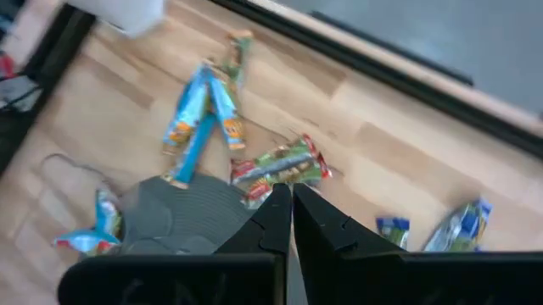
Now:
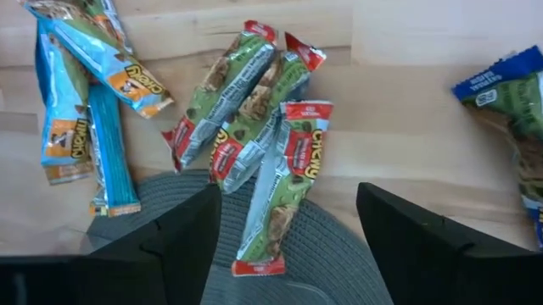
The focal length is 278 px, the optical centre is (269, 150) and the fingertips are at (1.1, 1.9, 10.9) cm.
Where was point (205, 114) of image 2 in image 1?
[262, 166]
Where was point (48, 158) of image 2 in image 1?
[167, 138]
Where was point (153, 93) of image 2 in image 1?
[239, 138]
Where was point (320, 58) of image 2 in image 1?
[329, 175]
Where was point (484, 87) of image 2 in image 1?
[387, 225]
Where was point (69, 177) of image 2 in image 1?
[167, 152]
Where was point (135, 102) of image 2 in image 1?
[230, 139]
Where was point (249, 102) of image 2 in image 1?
[286, 172]
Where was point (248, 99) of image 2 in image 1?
[286, 170]
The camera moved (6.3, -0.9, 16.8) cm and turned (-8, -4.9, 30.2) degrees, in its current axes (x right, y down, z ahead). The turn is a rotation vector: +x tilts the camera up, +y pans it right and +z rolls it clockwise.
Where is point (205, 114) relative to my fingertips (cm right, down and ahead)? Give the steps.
In image 1: (262, 166)
Lens distortion: small
With the camera's turn undone = (262, 166) rotated by (8, 4.9, -30.2) degrees = (284, 124)
Shift in x = 284 - 205 = 79 px
Pixels from centre = 284 - 269 = 15 px
Depth = (focal length * move right - pixels from centre * move ahead) / shift = (278 * 6.3 - 15 * 16.8) / 79 = (1751.4 - 252) / 79 = 1499.4 / 79 = 19.0 cm
Right of the camera = (x - centre x) * depth / focal length = (205 - 269) * 19.0 / 278 = -4.4 cm
Down from the camera = (y - centre y) * depth / focal length = (114 - 150) * 19.0 / 278 = -2.5 cm
Offset = (right, down, depth) - fingertips = (-4.4, -2.5, 19.0) - (1.1, 1.9, 10.9) = (-5.5, -4.4, 8.1) cm
Would closing now pinch that exact spot? no
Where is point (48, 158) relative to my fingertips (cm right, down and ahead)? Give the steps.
In image 1: (167, 138)
Lens distortion: small
With the camera's turn undone = (167, 138) rotated by (8, 4.9, -30.2) degrees = (190, 147)
Shift in x = 190 - 48 = 142 px
Pixels from centre = 190 - 269 = -79 px
Depth = (focal length * move right - pixels from centre * move ahead) / shift = (278 * 6.3 - (-79) * 16.8) / 142 = (1751.4 - (-1327.2)) / 142 = 3078.6 / 142 = 21.7 cm
Right of the camera ≈ -17.5 cm
Down from the camera ≈ 0.7 cm
Offset = (right, down, depth) - fingertips = (-17.5, 0.7, 21.7) - (1.1, 1.9, 10.9) = (-18.6, -1.2, 10.8) cm
Would closing now pinch that exact spot? no
